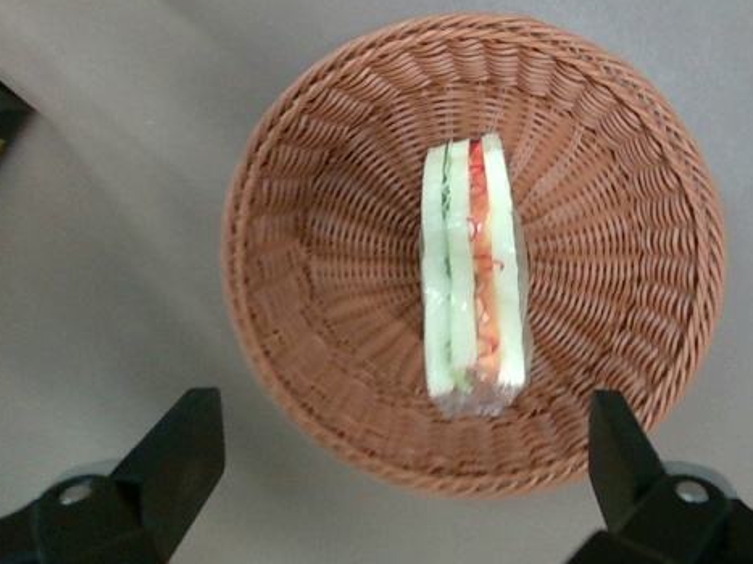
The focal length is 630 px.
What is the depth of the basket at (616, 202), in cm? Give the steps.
Physical size ≈ 29.2 cm
Edge pixels: (223, 255), (724, 255)
Size in the image = 724 − 223 = 501 px
Depth = focal length × physical size / size in the image = 630 × 29.2 / 501 = 36.7 cm
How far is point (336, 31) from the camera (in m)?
0.397
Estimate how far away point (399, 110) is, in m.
0.393
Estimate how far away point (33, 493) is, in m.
0.476
